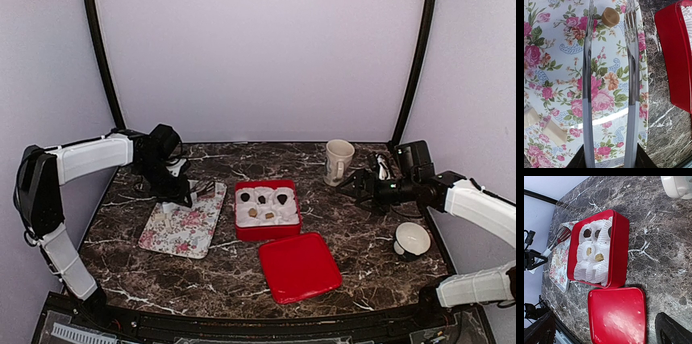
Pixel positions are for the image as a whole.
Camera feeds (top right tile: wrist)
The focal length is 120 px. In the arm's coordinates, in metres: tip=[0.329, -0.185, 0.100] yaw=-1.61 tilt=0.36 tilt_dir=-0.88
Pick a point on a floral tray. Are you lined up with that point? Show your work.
Floral tray: pixel (551, 80)
Spot straight below the gripper: (595, 112)
Offset right in the image ≈ -0.056 m
Offset up in the image ≈ 0.051 m
Image right, in the arm's axes = (cos(yaw), sin(yaw)) = (cos(-1.61), sin(-1.61)) = (-0.039, -0.999)
Image up, in the arm's axes = (-sin(yaw), cos(yaw)) = (0.999, -0.039)
Move = offset right × image right + offset up × image up = -0.056 × (-0.039, -0.999) + 0.051 × (0.999, -0.039) = (0.053, 0.054) m
Target = tip + move = (0.329, -0.185) + (0.053, 0.054) = (0.382, -0.131) m
Distance to move = √(0.053² + 0.054²) = 0.076 m
Lined up (within 0.02 m)? 0.076 ≥ 0.02, so no
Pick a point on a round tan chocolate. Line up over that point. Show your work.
Round tan chocolate: pixel (611, 16)
Spot straight below the gripper: (595, 112)
Offset right in the image ≈ 0.022 m
Offset up in the image ≈ 0.128 m
Image right, in the arm's axes = (cos(yaw), sin(yaw)) = (cos(-1.61), sin(-1.61)) = (-0.039, -0.999)
Image up, in the arm's axes = (-sin(yaw), cos(yaw)) = (0.999, -0.039)
Move = offset right × image right + offset up × image up = 0.022 × (-0.039, -0.999) + 0.128 × (0.999, -0.039) = (0.127, -0.027) m
Target = tip + move = (0.329, -0.185) + (0.127, -0.027) = (0.456, -0.212) m
Distance to move = √(0.127² + (-0.027)²) = 0.130 m
Lined up to begin with (within 0.02 m)? 0.130 ≥ 0.02, so no
